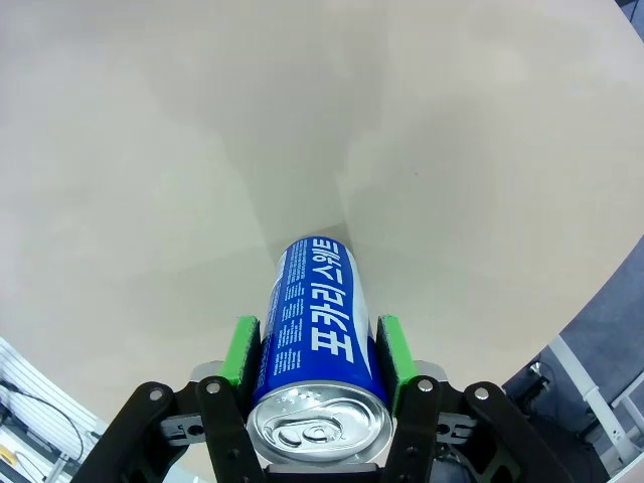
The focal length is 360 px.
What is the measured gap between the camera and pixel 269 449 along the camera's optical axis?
0.105 meters

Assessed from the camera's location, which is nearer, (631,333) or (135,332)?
(135,332)

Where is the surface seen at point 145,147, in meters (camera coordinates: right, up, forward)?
(-0.116, 0.066, 0.212)

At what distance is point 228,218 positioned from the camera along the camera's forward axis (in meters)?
0.230

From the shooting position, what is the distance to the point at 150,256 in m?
0.241

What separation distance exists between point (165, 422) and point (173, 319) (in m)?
0.187

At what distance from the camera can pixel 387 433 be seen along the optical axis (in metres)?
0.107

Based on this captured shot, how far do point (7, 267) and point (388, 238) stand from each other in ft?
1.123

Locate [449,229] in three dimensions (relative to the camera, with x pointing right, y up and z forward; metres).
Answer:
(0.082, 0.013, 0.229)

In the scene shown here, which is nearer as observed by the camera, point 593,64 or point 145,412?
point 145,412

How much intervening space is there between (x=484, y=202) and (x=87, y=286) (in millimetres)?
306

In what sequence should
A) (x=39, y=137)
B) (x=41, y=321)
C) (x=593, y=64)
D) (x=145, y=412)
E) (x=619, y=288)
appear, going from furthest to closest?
(x=619, y=288) > (x=41, y=321) > (x=39, y=137) > (x=593, y=64) > (x=145, y=412)

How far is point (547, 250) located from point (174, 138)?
26.8 centimetres

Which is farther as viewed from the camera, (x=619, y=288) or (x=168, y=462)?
(x=619, y=288)

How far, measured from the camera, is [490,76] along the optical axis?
190 millimetres

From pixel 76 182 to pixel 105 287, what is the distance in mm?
85

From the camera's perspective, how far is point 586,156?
20.4cm

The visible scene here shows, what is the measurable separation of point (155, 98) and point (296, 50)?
0.093 meters

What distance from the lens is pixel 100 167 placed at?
217 mm

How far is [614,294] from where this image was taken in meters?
1.197

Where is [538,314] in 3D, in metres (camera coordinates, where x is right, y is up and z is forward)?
(0.172, -0.052, 0.253)

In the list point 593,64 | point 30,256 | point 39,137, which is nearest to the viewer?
point 593,64

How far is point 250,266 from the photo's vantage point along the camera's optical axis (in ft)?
0.794
